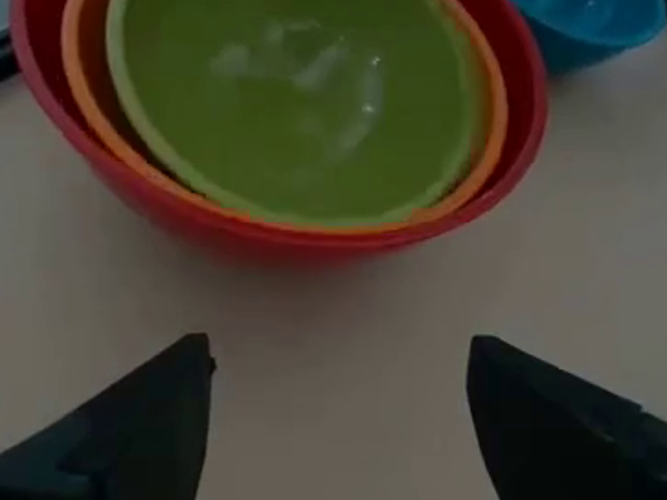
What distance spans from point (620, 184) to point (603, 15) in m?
0.157

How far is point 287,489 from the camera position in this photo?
0.943 feet

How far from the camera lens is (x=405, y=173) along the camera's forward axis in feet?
1.015

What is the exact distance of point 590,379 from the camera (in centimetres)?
36.7

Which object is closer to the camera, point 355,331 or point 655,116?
point 355,331

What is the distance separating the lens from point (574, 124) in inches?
19.17

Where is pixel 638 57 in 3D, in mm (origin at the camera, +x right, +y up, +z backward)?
(276, 174, -558)

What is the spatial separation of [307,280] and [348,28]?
15.3cm

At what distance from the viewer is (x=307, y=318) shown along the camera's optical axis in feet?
1.107

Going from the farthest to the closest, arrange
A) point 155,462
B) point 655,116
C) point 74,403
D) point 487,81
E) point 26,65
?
point 655,116 → point 487,81 → point 74,403 → point 26,65 → point 155,462

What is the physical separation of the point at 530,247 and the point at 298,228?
22.3 cm

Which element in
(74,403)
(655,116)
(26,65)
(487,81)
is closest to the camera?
(26,65)

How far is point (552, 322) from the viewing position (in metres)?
0.381

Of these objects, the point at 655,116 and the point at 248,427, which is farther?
the point at 655,116

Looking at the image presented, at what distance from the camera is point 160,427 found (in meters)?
0.074

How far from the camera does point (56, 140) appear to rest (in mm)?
354

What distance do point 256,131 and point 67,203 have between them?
11.7 cm

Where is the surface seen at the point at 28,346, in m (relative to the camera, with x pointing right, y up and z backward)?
(-0.153, -0.048, -0.288)

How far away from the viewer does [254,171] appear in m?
0.326

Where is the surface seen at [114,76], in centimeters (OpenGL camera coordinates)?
(-10.0, 7.9, -26.7)

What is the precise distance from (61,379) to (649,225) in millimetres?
409

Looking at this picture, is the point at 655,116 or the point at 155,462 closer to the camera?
the point at 155,462

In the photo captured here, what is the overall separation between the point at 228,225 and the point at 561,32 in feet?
1.065
